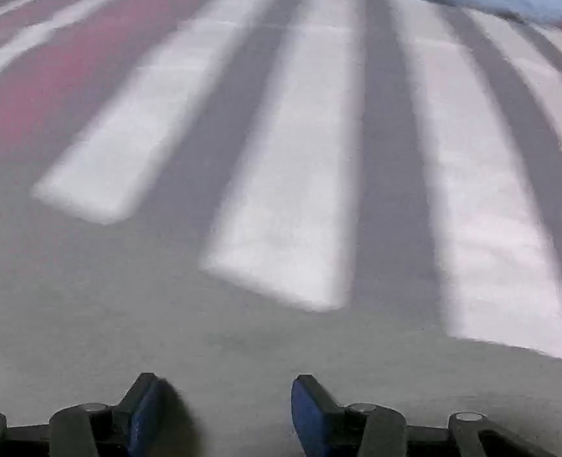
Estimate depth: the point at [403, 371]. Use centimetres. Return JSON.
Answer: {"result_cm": 13.4}
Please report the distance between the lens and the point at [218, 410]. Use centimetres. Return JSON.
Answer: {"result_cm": 12.1}
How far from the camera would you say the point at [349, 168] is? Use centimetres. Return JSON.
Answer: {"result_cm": 22.4}
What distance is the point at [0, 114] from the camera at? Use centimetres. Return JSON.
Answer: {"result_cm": 27.2}
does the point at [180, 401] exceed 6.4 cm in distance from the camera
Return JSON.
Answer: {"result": true}
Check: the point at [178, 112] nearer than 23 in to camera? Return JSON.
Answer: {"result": true}
